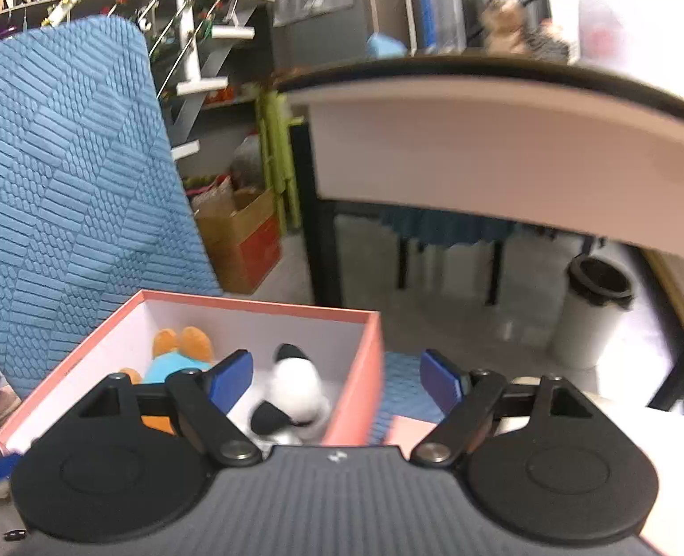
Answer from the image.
Question: Do you have the small bin in sight? Reply YES or NO.
Answer: YES

Question: If I'm looking through this camera, how far away is the cardboard carton at (246, 243)? In millimeters, please. Roughly is fine. Reply in plain English.
Answer: 1261 mm, roughly.

